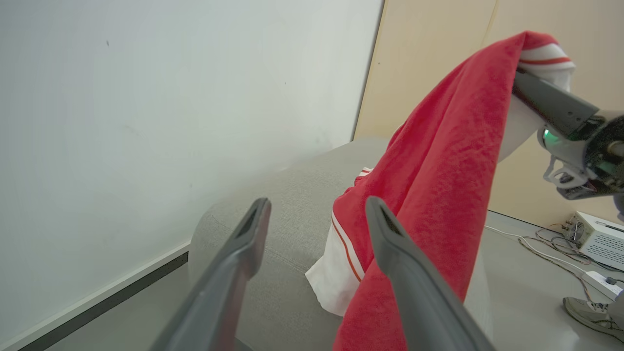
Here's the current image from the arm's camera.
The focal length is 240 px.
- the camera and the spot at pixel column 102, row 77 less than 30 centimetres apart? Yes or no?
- No
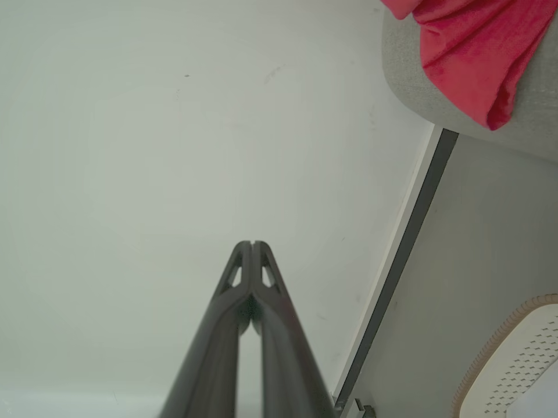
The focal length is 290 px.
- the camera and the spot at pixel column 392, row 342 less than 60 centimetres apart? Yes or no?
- No
